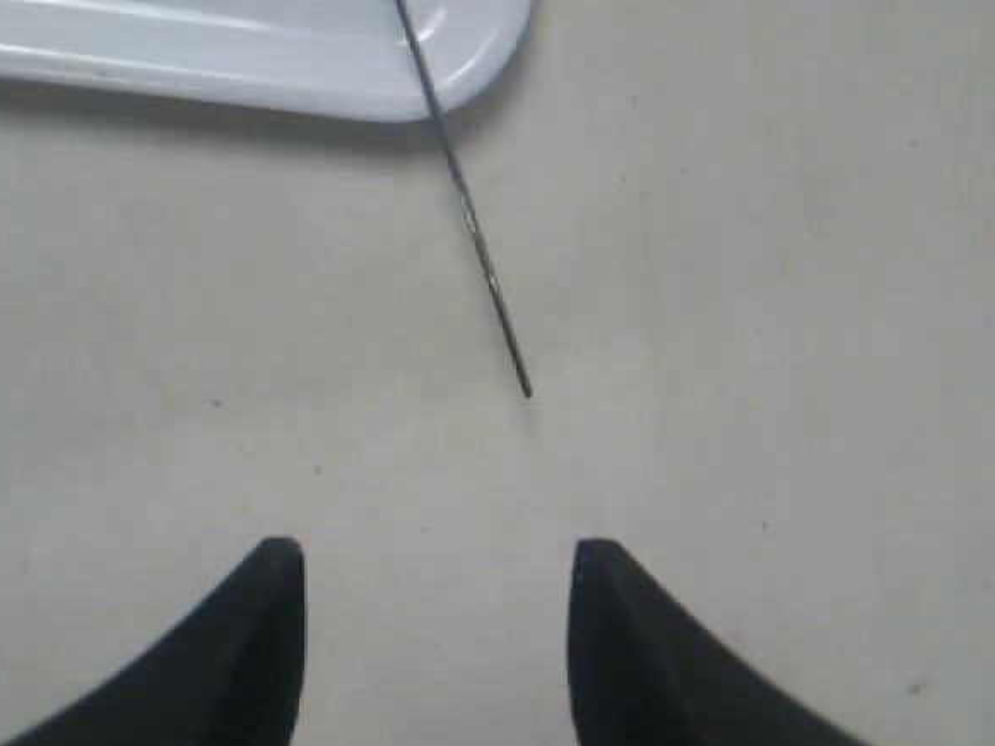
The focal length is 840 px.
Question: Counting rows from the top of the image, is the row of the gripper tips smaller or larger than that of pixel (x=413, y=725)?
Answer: smaller

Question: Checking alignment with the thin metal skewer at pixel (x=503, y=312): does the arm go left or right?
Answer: right

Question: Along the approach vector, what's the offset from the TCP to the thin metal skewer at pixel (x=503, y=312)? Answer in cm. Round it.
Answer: 10 centimeters

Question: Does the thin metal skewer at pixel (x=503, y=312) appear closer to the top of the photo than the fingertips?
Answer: yes

